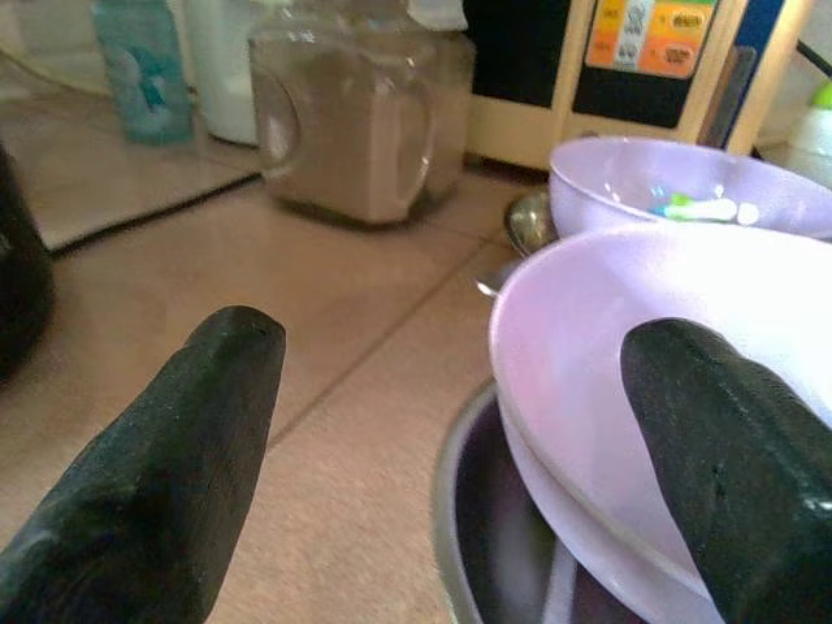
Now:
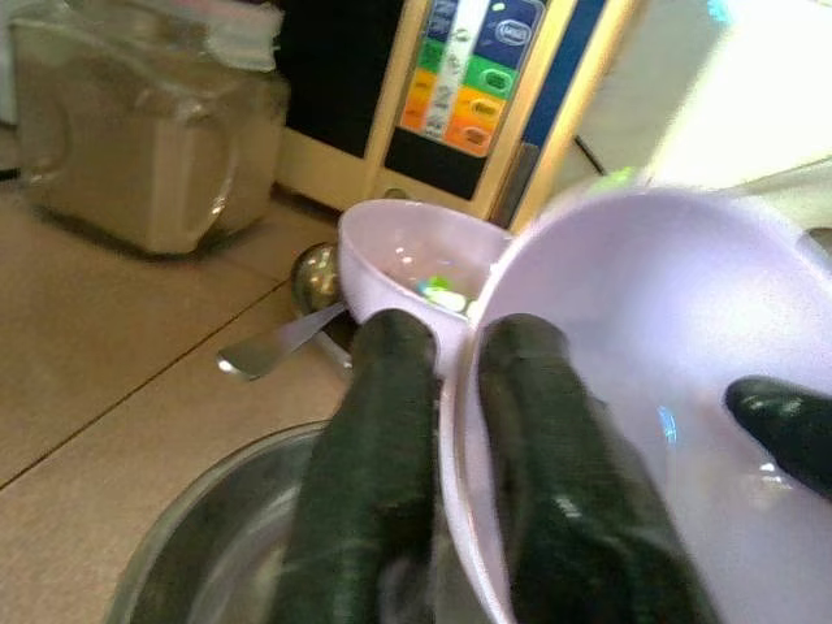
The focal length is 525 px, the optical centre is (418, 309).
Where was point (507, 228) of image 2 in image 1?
[724, 149]
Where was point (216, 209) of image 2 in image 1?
[422, 175]
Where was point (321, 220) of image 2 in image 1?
[511, 180]
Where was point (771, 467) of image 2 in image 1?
out of view
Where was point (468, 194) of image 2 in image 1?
[672, 122]
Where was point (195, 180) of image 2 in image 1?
[405, 147]
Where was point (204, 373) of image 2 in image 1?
[439, 321]
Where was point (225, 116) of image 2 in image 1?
[426, 80]
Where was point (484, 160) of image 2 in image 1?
[689, 80]
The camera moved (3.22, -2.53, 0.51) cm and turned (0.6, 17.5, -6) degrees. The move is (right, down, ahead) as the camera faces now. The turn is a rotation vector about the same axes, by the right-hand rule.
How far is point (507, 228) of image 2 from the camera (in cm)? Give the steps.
In image 1: (724, 149)
Lens distortion: small
Corrected for the turn = (724, 149) rotated by (-0.6, -17.5, 6) degrees = (549, 195)
Disparity in x = 549 - 507 = 42 px
Pixels from centre = 549 - 418 = 131 px
Depth = (focal length * move right - pixels from centre * move ahead) / disparity = (525 * 3.22 - 131 * 0.51) / 42 = (1690.5 - 66.81) / 42 = 1623.69 / 42 = 38.7 cm
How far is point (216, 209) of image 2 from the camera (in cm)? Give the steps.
In image 1: (422, 175)
Lens distortion: small
Corrected for the turn = (422, 175) rotated by (-0.6, -17.5, 6) degrees = (272, 168)
Disparity in x = 272 - 216 = 56 px
Pixels from centre = 272 - 418 = -146 px
Depth = (focal length * move right - pixels from centre * move ahead) / disparity = (525 * 3.22 - (-146) * 0.51) / 56 = (1690.5 - (-74.46)) / 56 = 1764.96 / 56 = 31.5 cm
